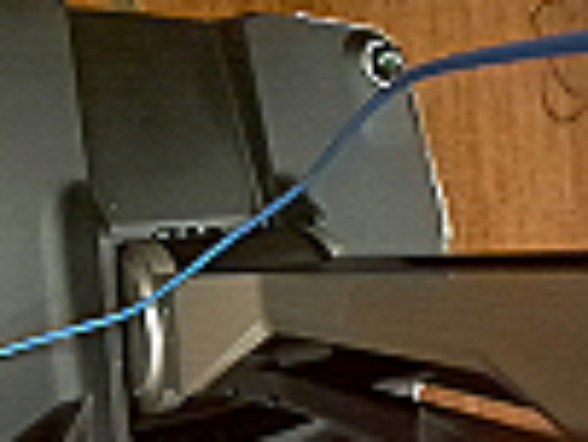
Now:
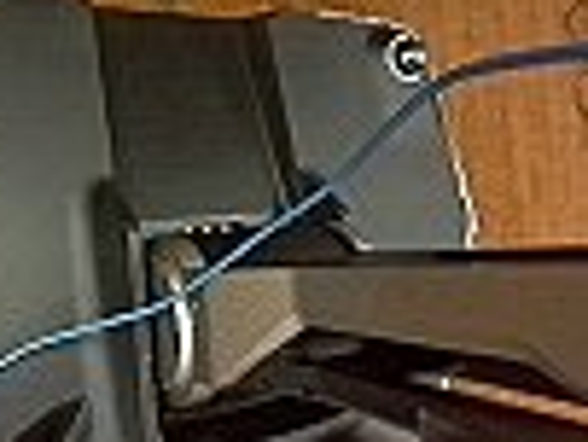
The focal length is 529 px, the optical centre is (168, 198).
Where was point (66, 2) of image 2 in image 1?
[40, 2]
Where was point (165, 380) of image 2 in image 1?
[137, 386]
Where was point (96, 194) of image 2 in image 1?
[67, 200]
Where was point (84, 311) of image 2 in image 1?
[55, 316]
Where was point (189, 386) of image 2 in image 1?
[160, 392]
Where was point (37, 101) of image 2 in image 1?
[9, 103]
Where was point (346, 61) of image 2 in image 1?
[322, 63]
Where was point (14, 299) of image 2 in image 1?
out of view
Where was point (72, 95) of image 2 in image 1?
[45, 97]
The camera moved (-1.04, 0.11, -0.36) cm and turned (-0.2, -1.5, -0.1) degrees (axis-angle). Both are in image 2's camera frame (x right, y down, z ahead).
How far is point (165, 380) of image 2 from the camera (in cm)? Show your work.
Same point in image 1: (137, 386)
Lens distortion: small
With the camera's turn undone = (137, 386) rotated by (0.2, 1.5, 0.1) degrees = (151, 384)
Parallax in x = 151 - 165 = -14 px
Pixels from centre = 151 - 168 = -17 px
Depth = (focal length * move right - pixels from centre * move ahead) / parallax = (529 * (-1.04) - (-17) * (-0.36)) / (-14) = (-550.16 - 6.12) / (-14) = -556.28 / (-14) = 39.7 cm
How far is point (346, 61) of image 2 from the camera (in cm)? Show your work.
Same point in image 1: (322, 63)
Lens distortion: small
With the camera's turn undone = (322, 63) rotated by (0.2, 1.5, 0.1) degrees = (338, 60)
Parallax in x = 338 - 346 = -8 px, too small to triangulate
Estimated depth: about 57.8 cm
